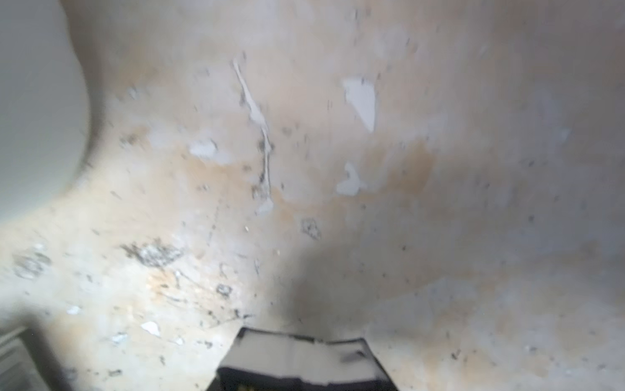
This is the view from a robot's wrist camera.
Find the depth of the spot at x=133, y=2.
0.101 metres.
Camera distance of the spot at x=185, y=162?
0.107 metres.
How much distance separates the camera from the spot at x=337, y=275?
0.115 metres.
